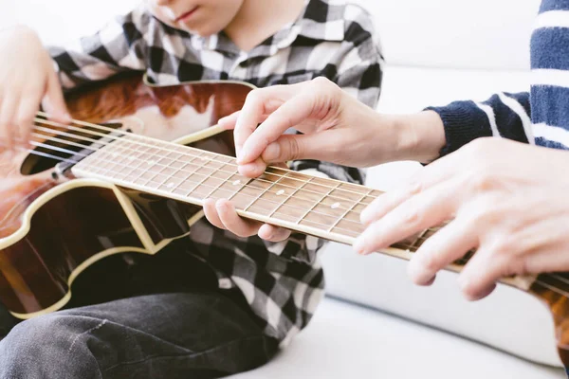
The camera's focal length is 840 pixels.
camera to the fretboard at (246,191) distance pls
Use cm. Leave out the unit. 79.4
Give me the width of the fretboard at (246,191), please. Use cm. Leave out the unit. 5.0
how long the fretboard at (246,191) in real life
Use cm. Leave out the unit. 44.0
